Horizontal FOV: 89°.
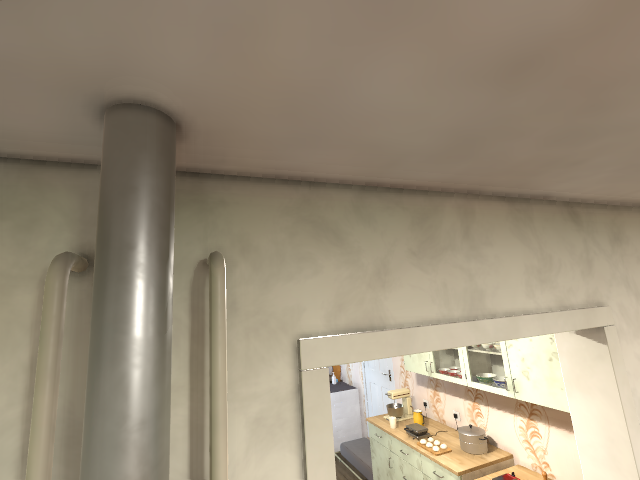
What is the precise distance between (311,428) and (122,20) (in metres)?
0.796

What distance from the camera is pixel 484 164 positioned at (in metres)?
0.857

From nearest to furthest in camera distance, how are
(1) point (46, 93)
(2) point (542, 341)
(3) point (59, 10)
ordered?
(3) point (59, 10)
(1) point (46, 93)
(2) point (542, 341)

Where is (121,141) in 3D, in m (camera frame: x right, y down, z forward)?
(-0.305, -0.152, 0.498)

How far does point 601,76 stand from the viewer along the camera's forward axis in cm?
53.0

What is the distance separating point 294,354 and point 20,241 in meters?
0.605

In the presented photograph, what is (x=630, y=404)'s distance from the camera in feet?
3.721

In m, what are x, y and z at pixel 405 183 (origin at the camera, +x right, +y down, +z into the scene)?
(0.252, -0.167, 0.956)

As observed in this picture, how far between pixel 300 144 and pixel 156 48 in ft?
1.050

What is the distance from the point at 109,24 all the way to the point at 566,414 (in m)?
3.181

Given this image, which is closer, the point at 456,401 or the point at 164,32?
the point at 164,32

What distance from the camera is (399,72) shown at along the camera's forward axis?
0.488 metres

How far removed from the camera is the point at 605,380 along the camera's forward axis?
1.166m

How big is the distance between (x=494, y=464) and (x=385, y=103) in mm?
3188

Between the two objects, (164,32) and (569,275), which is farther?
(569,275)

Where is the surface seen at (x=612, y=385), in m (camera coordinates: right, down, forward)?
(1.035, 0.515, 1.146)

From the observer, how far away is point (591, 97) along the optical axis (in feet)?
1.927

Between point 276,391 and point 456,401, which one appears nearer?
point 276,391

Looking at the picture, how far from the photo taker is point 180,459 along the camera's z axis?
649 millimetres

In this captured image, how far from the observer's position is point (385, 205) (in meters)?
0.960

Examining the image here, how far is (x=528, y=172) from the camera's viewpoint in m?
0.937

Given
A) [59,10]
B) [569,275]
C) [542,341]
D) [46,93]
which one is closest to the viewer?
[59,10]

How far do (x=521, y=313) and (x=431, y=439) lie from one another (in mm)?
2540
